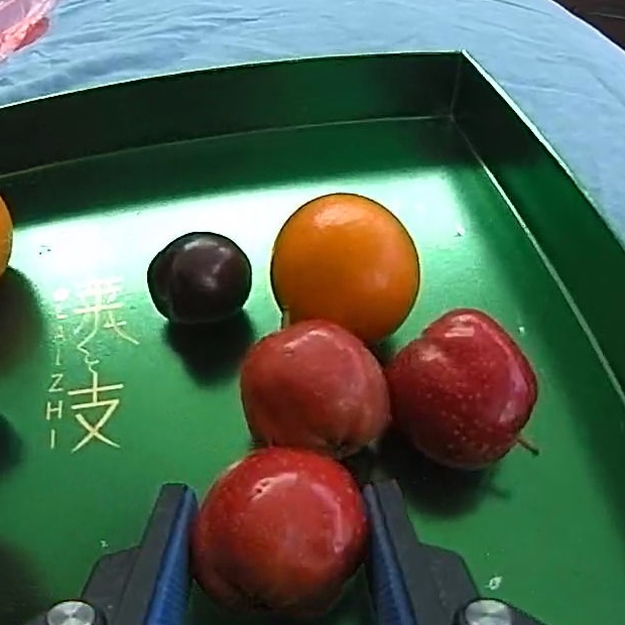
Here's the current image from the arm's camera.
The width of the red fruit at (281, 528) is 3.0 centimetres.
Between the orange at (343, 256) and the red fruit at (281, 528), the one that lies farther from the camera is the orange.
